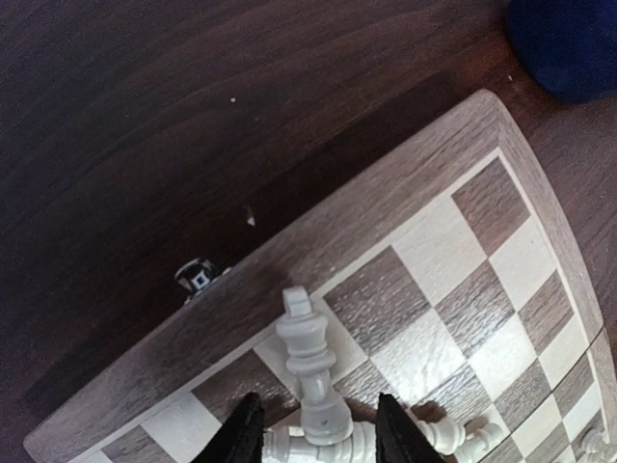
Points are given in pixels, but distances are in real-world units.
The Euclidean distance from the point at (x=549, y=151) to the point at (x=117, y=187) measures 22 centimeters.
Checking the point at (x=473, y=161) against the point at (x=549, y=151), the farther from the camera turns out to be the point at (x=549, y=151).
The distance from the camera to the point at (x=250, y=112) is 13 centimeters.
In the real scene, the point at (x=473, y=161) and the point at (x=332, y=95) are separated by 7 centimeters, point to point.
In this image, the depth of the point at (x=469, y=164) is roughly 12 centimeters.
Relative to the camera, the point at (x=332, y=95) sits at a depth of 13 centimeters.
distance from the point at (x=469, y=164) to the point at (x=544, y=353) is roughly 10 centimeters
